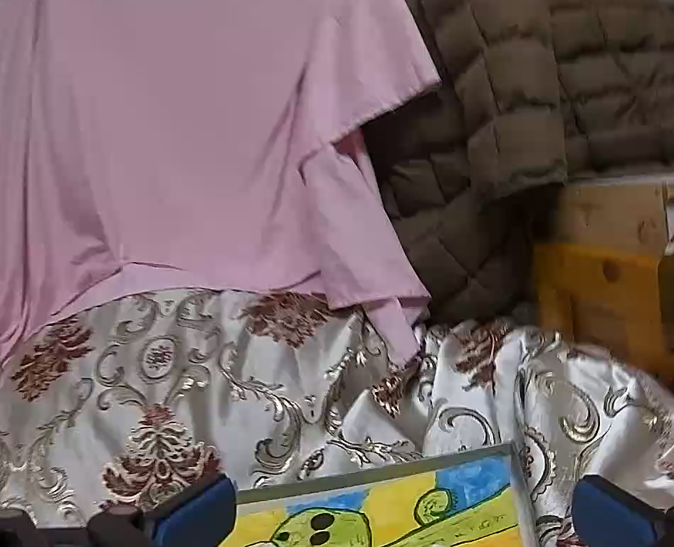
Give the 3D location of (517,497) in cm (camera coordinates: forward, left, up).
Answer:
(39.2, -14.9, -18.4)

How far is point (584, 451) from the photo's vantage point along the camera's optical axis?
349 mm

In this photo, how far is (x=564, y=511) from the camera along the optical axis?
30.5 centimetres

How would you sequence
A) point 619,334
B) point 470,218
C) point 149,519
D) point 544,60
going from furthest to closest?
1. point 470,218
2. point 544,60
3. point 619,334
4. point 149,519

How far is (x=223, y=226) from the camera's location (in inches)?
39.11

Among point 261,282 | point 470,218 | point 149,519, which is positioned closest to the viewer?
point 149,519

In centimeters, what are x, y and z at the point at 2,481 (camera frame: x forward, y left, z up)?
(51.5, 41.9, -23.1)

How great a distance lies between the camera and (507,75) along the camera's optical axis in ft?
1.80

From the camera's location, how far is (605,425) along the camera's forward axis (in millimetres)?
364

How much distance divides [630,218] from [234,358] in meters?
0.47

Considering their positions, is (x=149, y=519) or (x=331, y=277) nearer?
(x=149, y=519)

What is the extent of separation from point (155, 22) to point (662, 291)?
1.05 m

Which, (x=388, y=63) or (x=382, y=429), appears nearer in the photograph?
(x=382, y=429)

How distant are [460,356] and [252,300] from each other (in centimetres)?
29.8

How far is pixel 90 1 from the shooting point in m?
0.97

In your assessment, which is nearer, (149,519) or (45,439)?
(149,519)

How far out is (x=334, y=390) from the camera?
60.5 centimetres

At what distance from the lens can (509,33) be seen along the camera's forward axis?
1.827ft

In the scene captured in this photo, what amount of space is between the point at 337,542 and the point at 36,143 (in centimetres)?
100.5

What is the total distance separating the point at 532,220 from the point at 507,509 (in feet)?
1.26

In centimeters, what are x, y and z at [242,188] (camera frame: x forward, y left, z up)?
(101.2, 18.5, 16.8)

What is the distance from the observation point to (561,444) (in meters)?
0.36

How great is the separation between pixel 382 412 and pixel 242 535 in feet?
0.66
